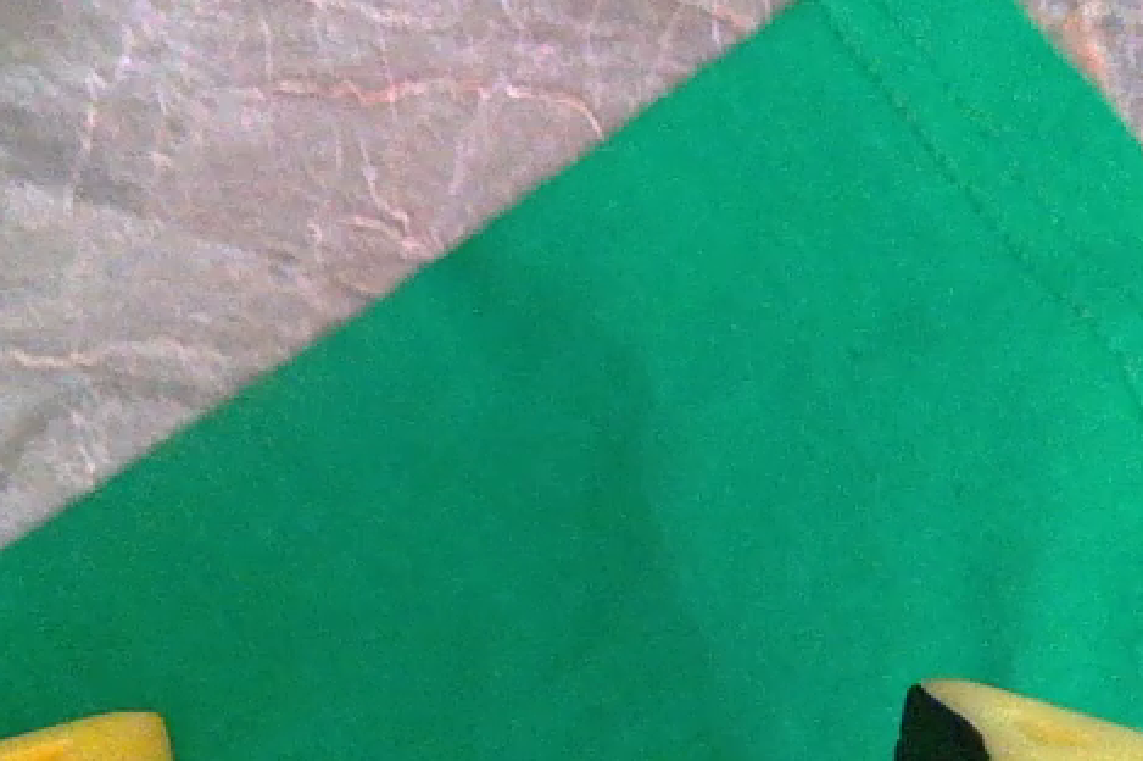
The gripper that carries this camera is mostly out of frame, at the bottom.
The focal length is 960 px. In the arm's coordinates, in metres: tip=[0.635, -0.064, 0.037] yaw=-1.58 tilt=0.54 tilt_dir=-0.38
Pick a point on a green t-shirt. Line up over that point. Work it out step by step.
Green t-shirt: pixel (527, 613)
Spot straight below the gripper: (505, 691)
Offset right in the picture ~ 0.003 m
Offset up in the picture ~ 0.008 m
Picture right, in the arm's axes = (cos(yaw), sin(yaw)) = (cos(-1.58), sin(-1.58)) = (-0.009, -1.000)
Picture up, in the arm's axes = (-sin(yaw), cos(yaw)) = (1.000, -0.009)
Move = offset right * picture right + offset up * picture up = 0.003 * (-0.009, -1.000) + 0.008 * (1.000, -0.009) = (0.008, -0.003) m
New position = tip + move = (0.635, -0.064) + (0.008, -0.003) = (0.643, -0.067) m
Length of the move = sqrt(0.008**2 + (-0.003)**2) = 0.009 m
Lined up before the move (within 0.02 m)? 0.009 < 0.02, so yes
